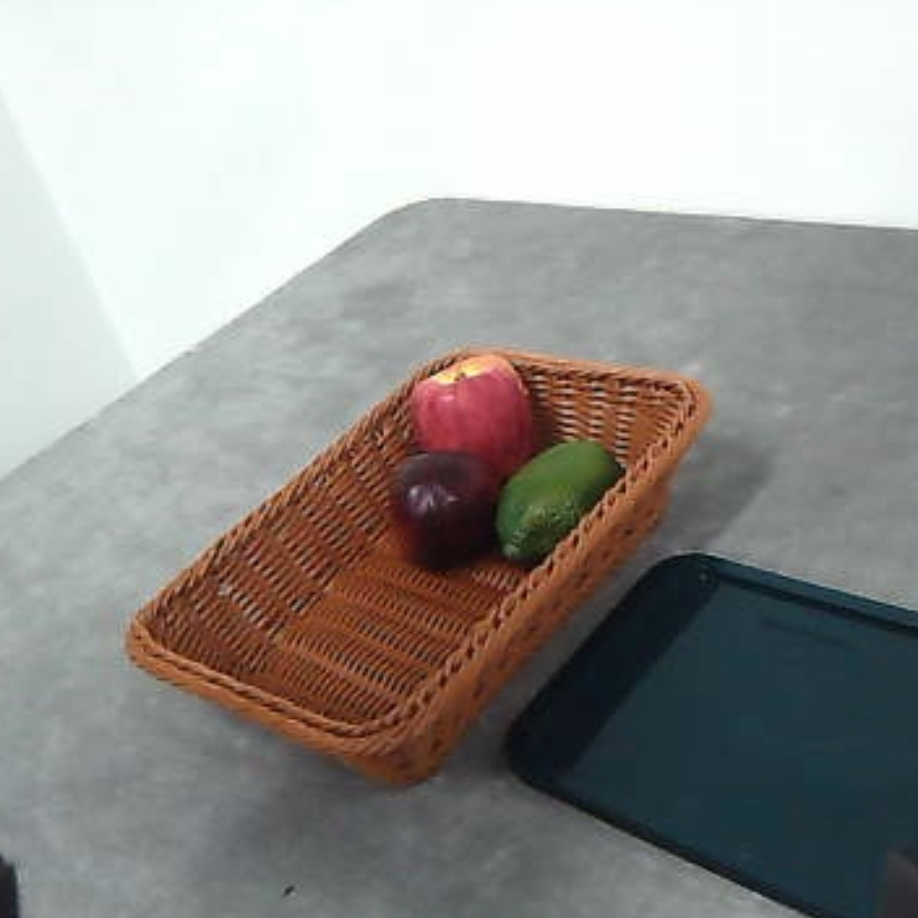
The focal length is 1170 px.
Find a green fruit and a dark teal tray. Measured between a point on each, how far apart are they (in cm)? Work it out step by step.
Green fruit: at (554, 496), depth: about 59.0 cm
Dark teal tray: at (898, 739), depth: about 49.1 cm
Gap in the image plane: about 17.4 cm
Depth gap = 59.0 - 49.1 = 9.9 cm
Total distance = sqrt(gap in the image plane^2 + depth gap^2) = sqrt(17.4^2 + 9.9^2) = 20.0 cm
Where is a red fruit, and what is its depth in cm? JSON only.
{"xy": [475, 400], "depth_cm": 64.9}
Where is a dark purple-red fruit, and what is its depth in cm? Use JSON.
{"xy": [444, 502], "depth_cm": 60.7}
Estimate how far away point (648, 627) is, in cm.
58.1
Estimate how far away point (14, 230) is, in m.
1.512
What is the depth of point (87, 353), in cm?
164.2
